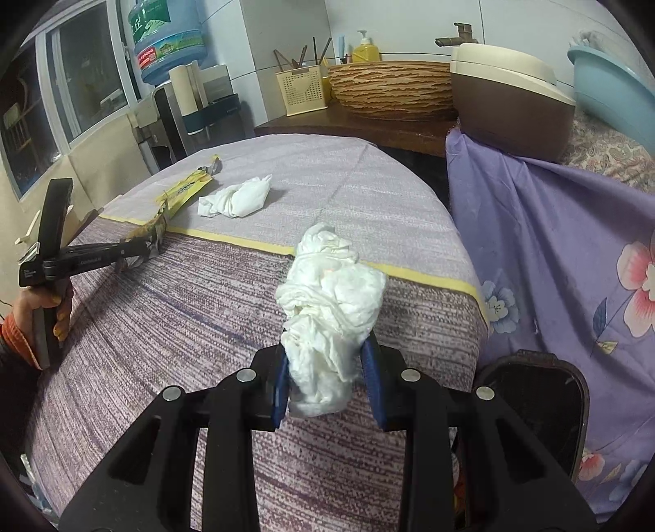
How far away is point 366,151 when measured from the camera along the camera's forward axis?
35.2 cm

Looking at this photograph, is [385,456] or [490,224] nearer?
[385,456]

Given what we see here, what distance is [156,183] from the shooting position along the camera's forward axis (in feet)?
1.48

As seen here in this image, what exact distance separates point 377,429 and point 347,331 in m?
0.07

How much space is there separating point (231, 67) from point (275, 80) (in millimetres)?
175

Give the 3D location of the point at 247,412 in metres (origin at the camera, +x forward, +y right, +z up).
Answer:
(0.065, -0.025, -0.045)

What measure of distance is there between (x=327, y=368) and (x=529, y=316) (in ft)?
1.52

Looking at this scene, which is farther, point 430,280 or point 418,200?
point 418,200

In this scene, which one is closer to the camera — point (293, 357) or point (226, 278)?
point (293, 357)

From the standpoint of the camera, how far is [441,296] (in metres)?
0.17

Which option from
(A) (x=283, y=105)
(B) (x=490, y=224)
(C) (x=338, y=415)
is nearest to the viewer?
(C) (x=338, y=415)

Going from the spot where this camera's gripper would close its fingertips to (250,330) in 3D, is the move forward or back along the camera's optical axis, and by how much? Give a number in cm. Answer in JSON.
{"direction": "forward", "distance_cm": 4.3}

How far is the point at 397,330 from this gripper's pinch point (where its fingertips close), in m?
0.05

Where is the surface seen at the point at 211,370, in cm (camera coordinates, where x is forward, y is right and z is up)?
(15.2, -8.2, -7.4)

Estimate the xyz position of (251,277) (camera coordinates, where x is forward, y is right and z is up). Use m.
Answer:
(0.209, -0.066, -0.011)

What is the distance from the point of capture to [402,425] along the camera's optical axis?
0.212 ft

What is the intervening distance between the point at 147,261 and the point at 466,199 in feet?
1.66

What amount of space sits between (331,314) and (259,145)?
1.543ft

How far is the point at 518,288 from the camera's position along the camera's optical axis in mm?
371

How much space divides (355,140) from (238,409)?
0.42 metres

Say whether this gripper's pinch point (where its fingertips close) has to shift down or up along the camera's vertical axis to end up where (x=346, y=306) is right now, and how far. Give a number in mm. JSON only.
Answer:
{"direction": "up", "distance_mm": 20}

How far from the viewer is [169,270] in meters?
0.23

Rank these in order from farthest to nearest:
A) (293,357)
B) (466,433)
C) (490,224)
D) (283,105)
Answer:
(283,105) → (490,224) → (293,357) → (466,433)

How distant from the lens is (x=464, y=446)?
5.0cm

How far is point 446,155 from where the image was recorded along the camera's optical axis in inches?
15.05

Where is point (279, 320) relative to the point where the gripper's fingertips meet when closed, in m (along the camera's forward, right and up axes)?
(0.046, -0.036, -0.004)

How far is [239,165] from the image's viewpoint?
402 mm
